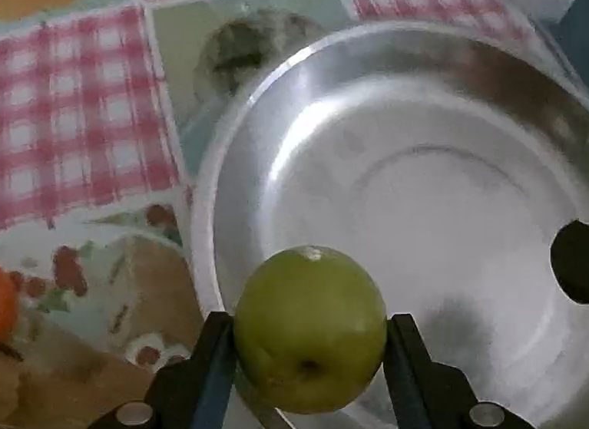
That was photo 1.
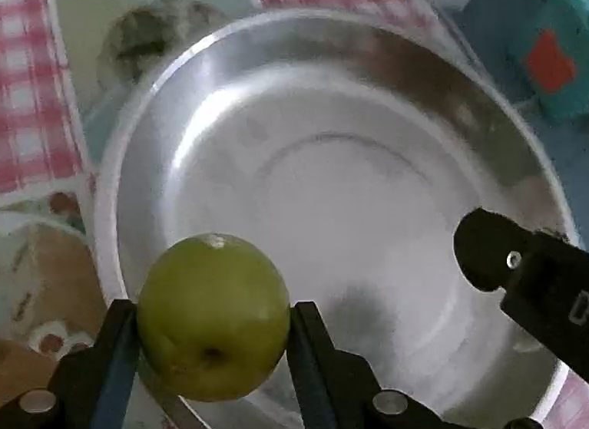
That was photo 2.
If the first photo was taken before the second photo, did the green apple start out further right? yes
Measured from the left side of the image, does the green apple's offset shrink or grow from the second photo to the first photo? grow
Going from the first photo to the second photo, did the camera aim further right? yes
